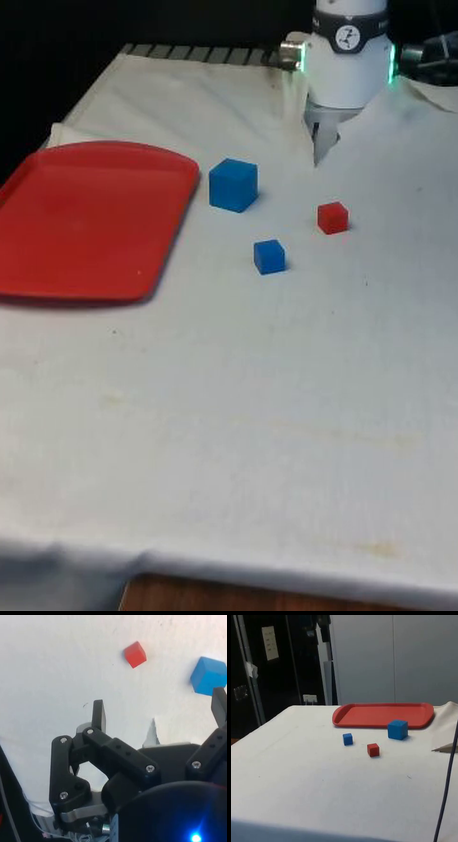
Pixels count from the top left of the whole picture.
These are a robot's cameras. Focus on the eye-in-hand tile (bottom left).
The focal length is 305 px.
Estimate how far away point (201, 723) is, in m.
0.692
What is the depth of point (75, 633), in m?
0.548
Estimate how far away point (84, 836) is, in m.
1.033
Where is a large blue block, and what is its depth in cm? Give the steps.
Position in the image: (210, 675)
Edges: (206, 694), (215, 659)
Size in pixels = √((215 − 206)² + (694 − 659)²) = 36 px
True size ≈ 6.8 cm
Depth = focal length × true size / size in pixels = 305 × 6.8 / 36 = 57.6 cm
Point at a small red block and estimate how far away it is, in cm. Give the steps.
Position in the image: (135, 653)
Edges: (129, 645), (140, 664)
Size in pixels = √((140 − 129)² + (664 − 645)²) = 22 px
True size ≈ 4.0 cm
Depth = focal length × true size / size in pixels = 305 × 4.0 / 22 = 55.5 cm
